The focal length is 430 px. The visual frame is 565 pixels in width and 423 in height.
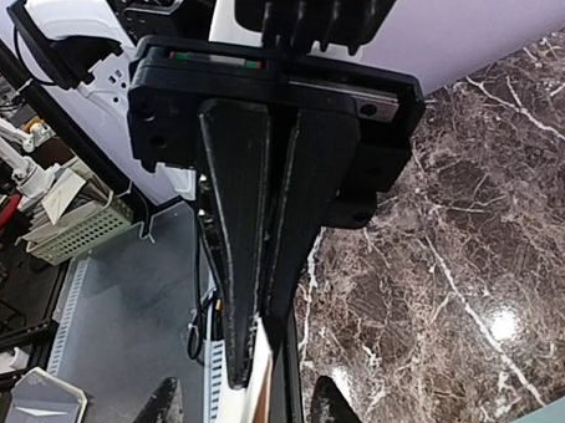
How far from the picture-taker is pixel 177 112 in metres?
0.128

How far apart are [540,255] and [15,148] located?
1354 millimetres

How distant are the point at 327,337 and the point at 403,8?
0.483m

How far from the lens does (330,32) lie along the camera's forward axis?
9.3 cm

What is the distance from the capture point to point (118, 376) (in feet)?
1.908

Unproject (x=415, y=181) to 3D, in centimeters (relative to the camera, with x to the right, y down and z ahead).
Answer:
(17.8, -3.9, 55.4)

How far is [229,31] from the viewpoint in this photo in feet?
0.448

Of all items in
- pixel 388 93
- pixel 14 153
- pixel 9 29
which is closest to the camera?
pixel 388 93

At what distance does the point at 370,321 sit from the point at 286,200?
374 millimetres

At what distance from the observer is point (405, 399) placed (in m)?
0.379

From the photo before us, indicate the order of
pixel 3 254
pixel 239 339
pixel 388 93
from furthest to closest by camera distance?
pixel 3 254
pixel 388 93
pixel 239 339

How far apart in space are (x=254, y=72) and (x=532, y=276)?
389mm

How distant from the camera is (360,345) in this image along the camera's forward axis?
1.458 ft

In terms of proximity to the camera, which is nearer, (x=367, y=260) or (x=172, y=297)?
(x=367, y=260)

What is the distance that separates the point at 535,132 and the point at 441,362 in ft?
1.059

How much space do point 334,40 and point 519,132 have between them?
20.32 inches

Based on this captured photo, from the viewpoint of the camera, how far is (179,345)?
56.5cm

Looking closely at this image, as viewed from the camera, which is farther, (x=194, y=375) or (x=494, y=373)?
(x=194, y=375)

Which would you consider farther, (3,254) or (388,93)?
(3,254)

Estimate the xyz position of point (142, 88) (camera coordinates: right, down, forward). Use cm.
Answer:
(-4.1, -3.6, 11.8)

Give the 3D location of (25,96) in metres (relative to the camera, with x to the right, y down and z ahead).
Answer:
(-0.441, -0.194, 0.622)

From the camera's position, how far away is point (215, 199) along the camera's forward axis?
114 mm

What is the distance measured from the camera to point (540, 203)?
0.430 meters
